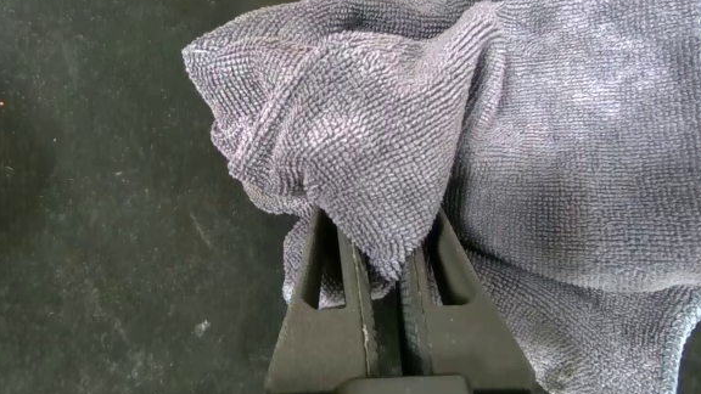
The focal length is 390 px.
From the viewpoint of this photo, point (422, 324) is 7.3 cm away.
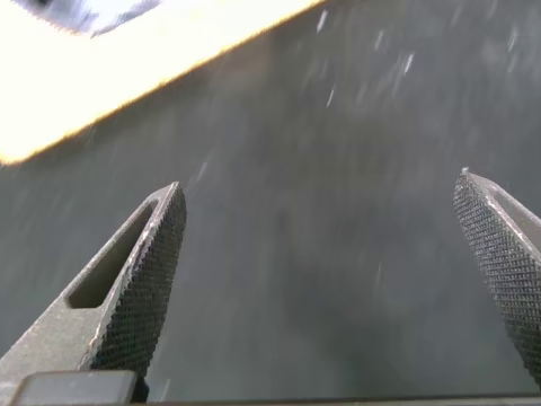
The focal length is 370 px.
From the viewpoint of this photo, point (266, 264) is 29.7 cm away.
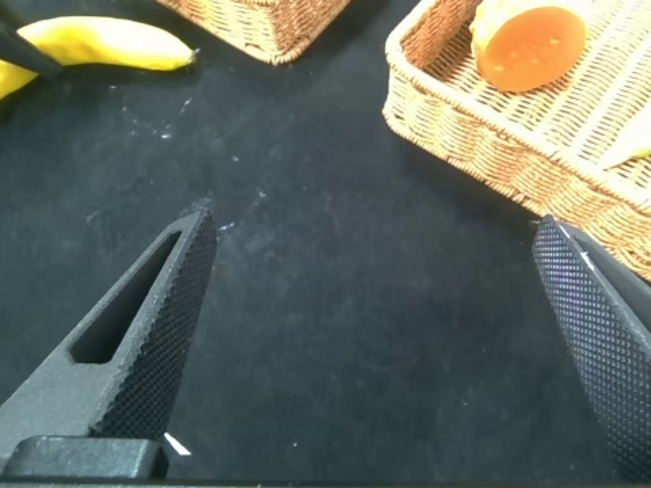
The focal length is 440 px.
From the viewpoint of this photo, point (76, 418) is 7.1 cm away.
